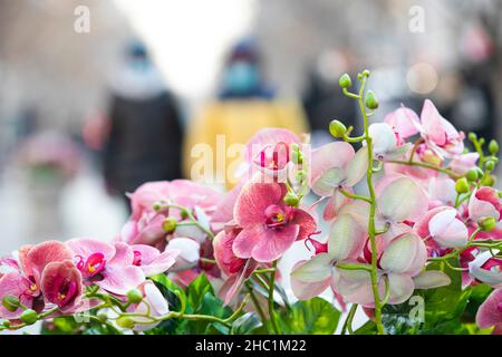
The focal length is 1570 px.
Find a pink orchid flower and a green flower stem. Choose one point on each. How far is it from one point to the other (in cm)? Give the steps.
Pink orchid flower: pixel (392, 270), depth ≈ 180.0 cm
Green flower stem: pixel (370, 211), depth ≈ 177.4 cm
Gap across the image ≈ 7.3 cm
Depth gap = 180.0 - 177.4 = 2.6 cm
Straight-line distance = √(gap across the image² + depth gap²) = √(7.3² + 2.6²) = 7.7 cm
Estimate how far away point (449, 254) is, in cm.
183.3
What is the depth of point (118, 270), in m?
1.811
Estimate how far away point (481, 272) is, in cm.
183.3
